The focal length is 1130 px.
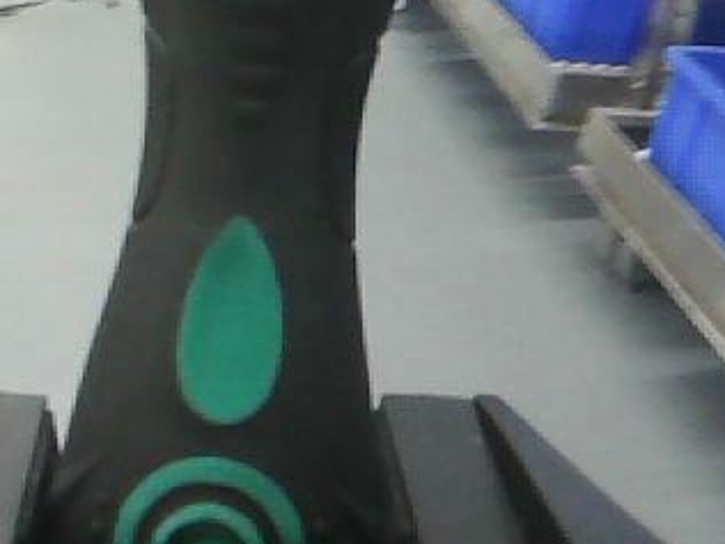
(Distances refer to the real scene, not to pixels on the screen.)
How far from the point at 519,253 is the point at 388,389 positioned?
1.470 ft

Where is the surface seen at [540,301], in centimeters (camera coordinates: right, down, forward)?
(29.0, 4.7, 194.8)

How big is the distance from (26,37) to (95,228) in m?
0.855

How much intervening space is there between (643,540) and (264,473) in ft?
0.100

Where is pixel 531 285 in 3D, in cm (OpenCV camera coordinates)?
(28.1, 2.1, 198.1)

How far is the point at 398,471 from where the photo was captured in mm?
104

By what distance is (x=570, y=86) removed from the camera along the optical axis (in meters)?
1.809

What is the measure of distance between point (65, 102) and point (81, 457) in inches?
95.10

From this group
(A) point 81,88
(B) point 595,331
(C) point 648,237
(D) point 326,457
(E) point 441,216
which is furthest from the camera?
(A) point 81,88

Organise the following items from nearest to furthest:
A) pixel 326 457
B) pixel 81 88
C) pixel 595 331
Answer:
pixel 326 457
pixel 595 331
pixel 81 88

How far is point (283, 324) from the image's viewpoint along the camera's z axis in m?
0.102

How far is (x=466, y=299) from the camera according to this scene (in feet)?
6.361

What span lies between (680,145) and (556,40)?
14.84 inches

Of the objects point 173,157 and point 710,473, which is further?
point 710,473

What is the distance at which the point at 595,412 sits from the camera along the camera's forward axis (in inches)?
68.64

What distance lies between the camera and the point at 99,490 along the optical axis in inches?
3.83

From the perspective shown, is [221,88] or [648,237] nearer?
[221,88]

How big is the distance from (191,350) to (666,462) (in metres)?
1.651

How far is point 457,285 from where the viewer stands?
1966 millimetres

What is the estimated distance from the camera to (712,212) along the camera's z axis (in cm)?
146.8

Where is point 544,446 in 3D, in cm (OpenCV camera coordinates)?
(1.7, 1.7, 11.4)

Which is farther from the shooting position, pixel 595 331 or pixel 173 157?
pixel 595 331

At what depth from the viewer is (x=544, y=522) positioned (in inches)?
3.78
